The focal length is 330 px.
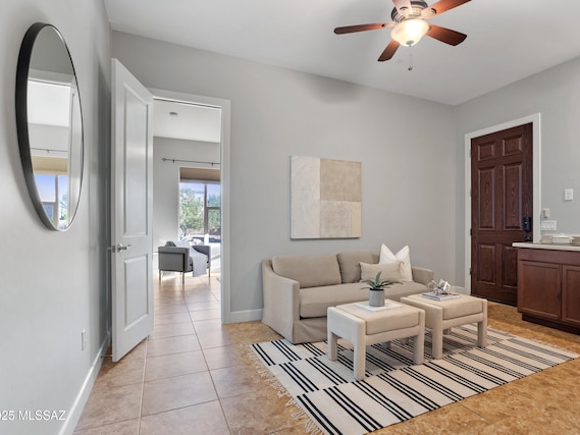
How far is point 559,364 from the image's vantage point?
8.12 ft

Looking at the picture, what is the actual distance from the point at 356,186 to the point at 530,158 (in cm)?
218

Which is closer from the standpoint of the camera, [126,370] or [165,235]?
[126,370]

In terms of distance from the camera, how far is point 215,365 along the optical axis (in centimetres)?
260

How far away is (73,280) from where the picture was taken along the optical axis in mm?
1943

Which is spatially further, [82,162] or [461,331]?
[461,331]

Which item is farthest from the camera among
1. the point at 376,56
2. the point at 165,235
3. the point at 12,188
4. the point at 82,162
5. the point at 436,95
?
the point at 165,235

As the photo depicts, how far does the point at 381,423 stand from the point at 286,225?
246 cm

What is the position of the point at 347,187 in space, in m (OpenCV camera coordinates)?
(0.75, -0.39, 4.28)

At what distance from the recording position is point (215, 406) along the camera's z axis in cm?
201

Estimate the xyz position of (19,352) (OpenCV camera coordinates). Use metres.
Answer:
(-0.96, 0.48, 1.22)

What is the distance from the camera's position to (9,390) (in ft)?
3.74

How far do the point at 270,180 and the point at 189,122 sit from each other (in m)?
3.22

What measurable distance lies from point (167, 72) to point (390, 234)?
339cm

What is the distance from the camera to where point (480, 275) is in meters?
4.64

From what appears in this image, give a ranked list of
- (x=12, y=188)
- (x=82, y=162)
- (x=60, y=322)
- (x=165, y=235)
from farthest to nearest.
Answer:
1. (x=165, y=235)
2. (x=82, y=162)
3. (x=60, y=322)
4. (x=12, y=188)

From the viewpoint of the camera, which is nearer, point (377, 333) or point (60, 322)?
point (60, 322)

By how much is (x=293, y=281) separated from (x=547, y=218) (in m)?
3.18

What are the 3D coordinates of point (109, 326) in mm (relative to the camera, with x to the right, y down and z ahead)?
(-1624, 984, 3069)

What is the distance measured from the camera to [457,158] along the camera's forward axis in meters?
5.06

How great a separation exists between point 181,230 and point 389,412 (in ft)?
23.2

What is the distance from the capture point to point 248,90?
3785mm

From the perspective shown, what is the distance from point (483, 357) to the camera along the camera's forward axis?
2612mm
